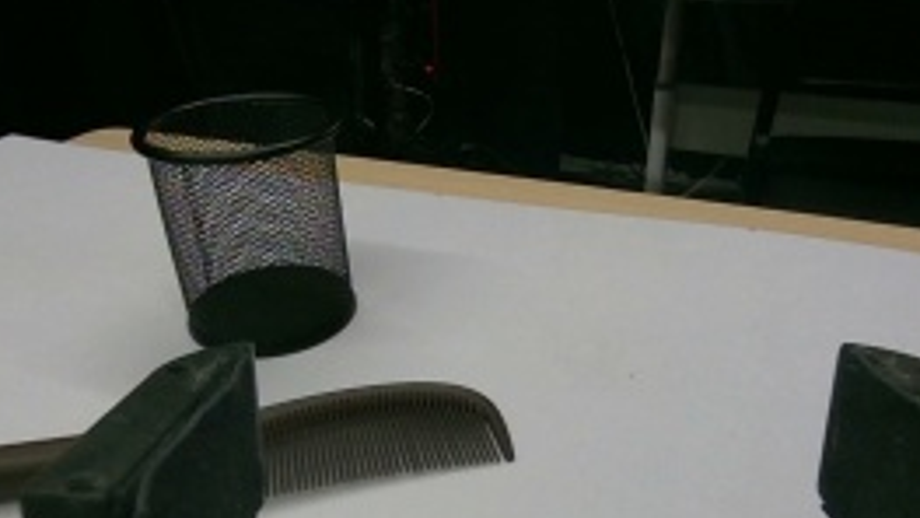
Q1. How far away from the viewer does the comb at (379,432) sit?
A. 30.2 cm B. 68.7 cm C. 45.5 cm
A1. A. 30.2 cm

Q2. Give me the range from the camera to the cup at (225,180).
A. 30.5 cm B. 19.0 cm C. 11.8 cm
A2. A. 30.5 cm

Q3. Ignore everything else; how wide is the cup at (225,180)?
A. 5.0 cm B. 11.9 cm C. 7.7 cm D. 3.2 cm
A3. C. 7.7 cm

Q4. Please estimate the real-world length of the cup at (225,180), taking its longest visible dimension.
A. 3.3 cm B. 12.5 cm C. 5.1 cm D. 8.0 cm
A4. B. 12.5 cm

